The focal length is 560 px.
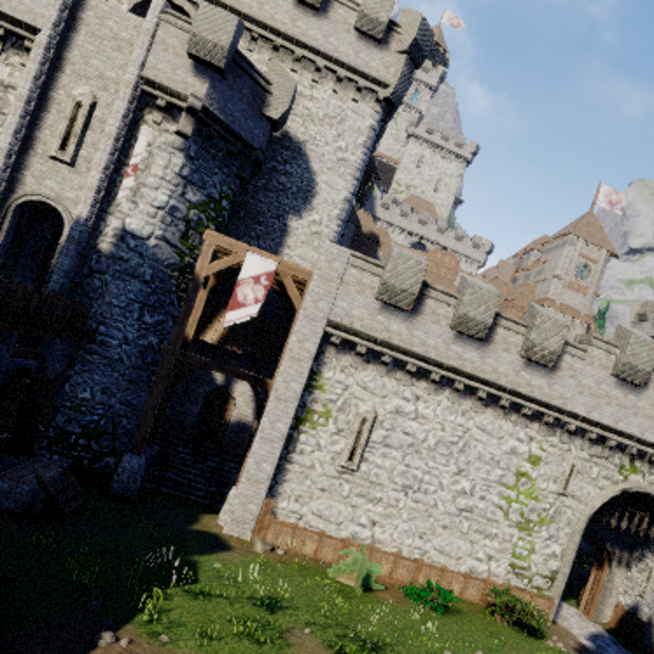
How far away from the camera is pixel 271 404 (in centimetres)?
1963

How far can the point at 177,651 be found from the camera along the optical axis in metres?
10.7

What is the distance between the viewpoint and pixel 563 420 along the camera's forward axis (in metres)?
20.9

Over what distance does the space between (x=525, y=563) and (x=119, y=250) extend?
1966 centimetres

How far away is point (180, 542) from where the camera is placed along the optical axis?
55.3 feet

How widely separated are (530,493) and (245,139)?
1822 cm

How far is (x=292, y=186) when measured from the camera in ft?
88.6

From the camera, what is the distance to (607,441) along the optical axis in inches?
839

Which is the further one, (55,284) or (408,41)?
(408,41)

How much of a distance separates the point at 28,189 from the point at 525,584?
23.7m

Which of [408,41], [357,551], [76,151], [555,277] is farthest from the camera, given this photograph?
[555,277]

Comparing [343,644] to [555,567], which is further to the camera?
[555,567]

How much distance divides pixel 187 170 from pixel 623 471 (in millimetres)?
21083

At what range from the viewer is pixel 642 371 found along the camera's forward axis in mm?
20868

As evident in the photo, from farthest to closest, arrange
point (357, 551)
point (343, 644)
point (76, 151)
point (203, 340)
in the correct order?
point (203, 340) > point (76, 151) > point (357, 551) > point (343, 644)

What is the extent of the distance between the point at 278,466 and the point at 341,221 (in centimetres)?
1255

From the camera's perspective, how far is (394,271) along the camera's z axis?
19970mm

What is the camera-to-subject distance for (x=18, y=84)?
22056 mm

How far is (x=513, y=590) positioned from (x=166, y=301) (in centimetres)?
1786

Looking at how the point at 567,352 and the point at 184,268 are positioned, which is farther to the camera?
the point at 184,268

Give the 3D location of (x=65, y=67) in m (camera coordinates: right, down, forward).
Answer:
(-9.00, -8.87, 22.24)

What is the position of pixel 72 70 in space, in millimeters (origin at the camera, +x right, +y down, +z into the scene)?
(-8781, -8774, 22251)

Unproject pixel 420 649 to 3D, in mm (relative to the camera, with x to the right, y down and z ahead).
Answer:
(2633, 9130, 14541)
